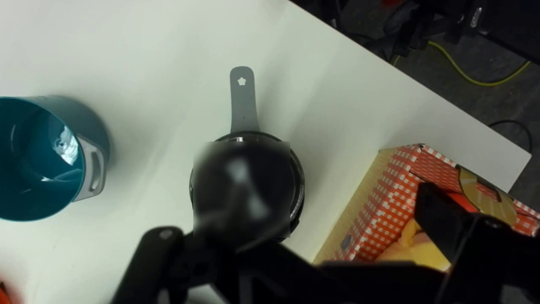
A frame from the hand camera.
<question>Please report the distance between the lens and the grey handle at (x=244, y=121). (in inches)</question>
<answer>Along the camera's viewing axis, the grey handle at (x=244, y=121) is 11.8 in out.</answer>
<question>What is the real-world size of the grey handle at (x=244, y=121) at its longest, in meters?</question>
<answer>Judging from the image, the grey handle at (x=244, y=121) is about 0.060 m long.</answer>
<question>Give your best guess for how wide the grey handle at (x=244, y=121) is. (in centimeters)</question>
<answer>To fit around the grey handle at (x=244, y=121), the fingers should spread 2.2 cm.</answer>
